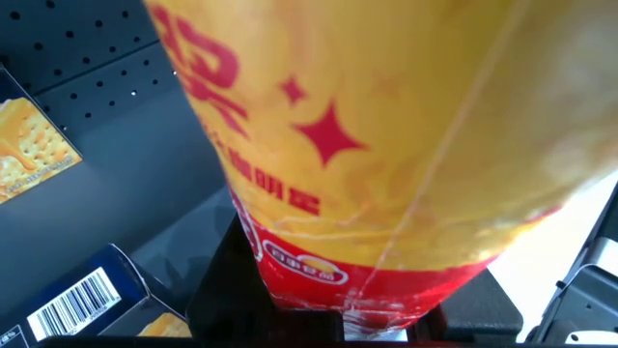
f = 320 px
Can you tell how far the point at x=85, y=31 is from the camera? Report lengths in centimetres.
32 cm.

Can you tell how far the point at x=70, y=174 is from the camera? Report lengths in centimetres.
33 cm.

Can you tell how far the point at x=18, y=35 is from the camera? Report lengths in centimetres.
28 cm.

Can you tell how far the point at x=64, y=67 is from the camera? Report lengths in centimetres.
32 cm.

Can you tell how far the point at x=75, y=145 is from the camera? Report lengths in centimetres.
35 cm.

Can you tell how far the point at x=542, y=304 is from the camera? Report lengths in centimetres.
45 cm.

